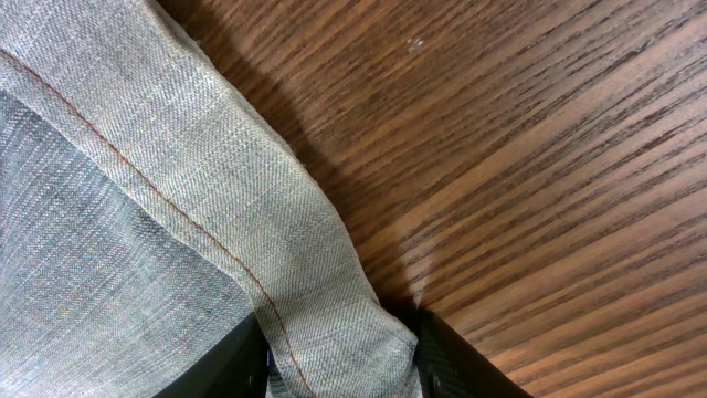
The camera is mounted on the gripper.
### pointing at the pale denim at <222, 219>: required horizontal and vertical move
I need it in cm.
2.7 to the left / 3.5 up

### How far is the pale denim at <222, 219> from where the picture was taken, in cm? Leave out the unit.
7.6

